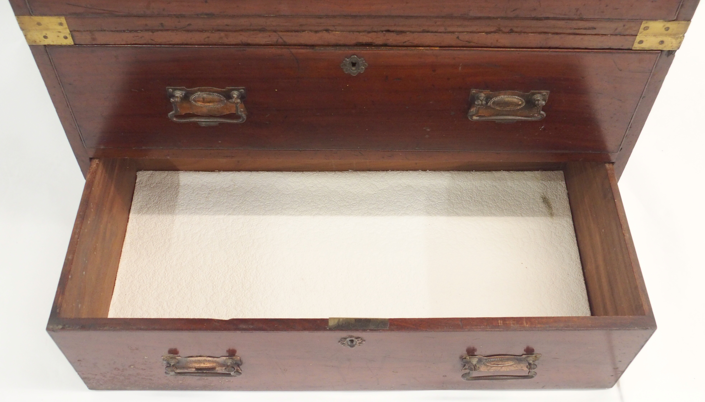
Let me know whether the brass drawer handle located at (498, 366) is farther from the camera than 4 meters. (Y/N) N
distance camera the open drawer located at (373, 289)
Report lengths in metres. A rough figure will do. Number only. 1.8
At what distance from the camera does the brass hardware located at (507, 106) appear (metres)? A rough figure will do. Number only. 1.7
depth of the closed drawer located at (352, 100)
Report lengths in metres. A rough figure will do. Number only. 1.7
